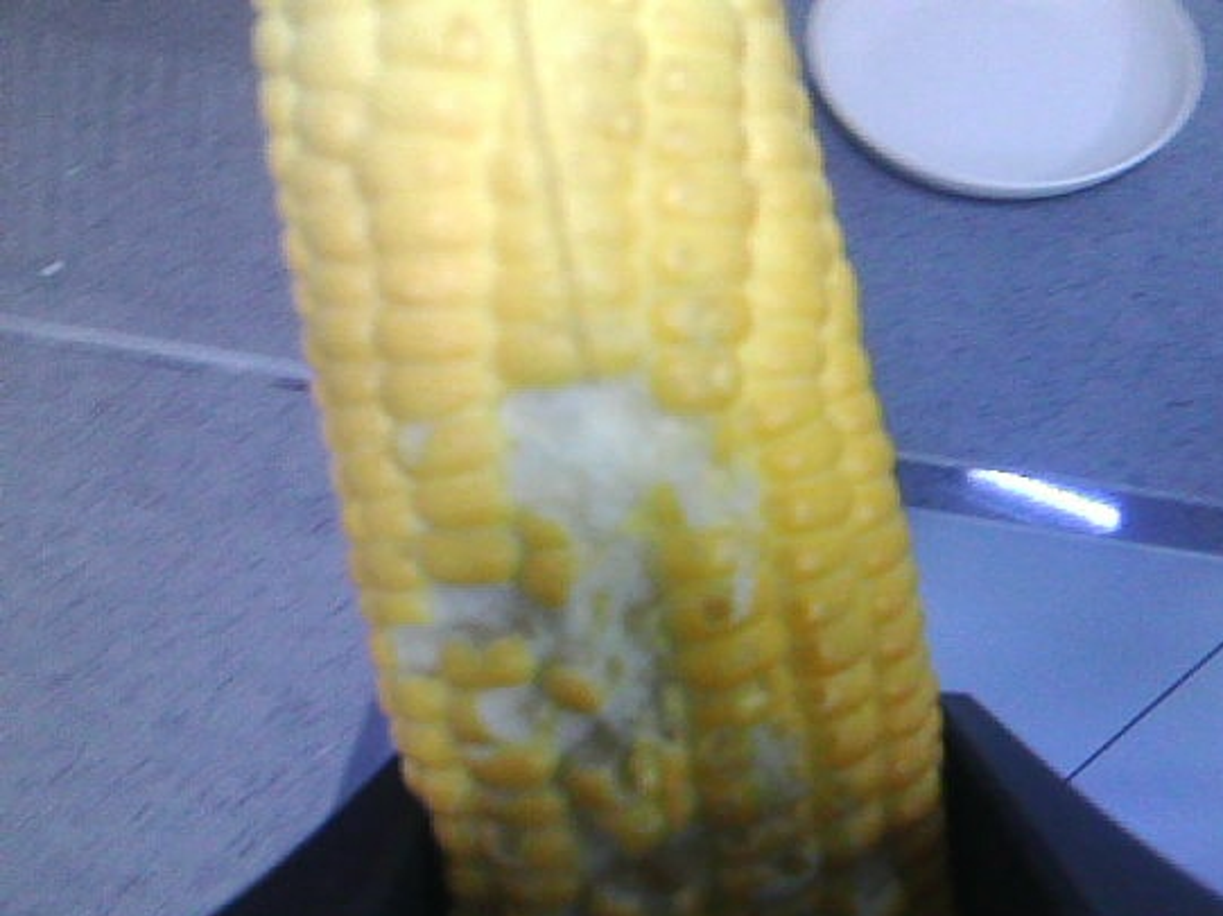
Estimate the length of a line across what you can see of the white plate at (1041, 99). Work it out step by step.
True size ≈ 18.5 cm
Edge pixels: (826, 99), (1197, 99)
Size in pixels = 1197 - 826 = 371 px
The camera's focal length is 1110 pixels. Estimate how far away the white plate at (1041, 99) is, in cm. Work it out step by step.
Distance = focal length × true size / size in pixels = 1110 × 18.5 / 371 = 55.4 cm
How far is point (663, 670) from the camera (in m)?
0.088
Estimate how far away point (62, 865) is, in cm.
40.0
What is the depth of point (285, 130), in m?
0.085
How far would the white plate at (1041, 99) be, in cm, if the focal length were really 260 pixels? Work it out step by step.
Distance = focal length × true size / size in pixels = 260 × 18.5 / 371 = 13.0 cm
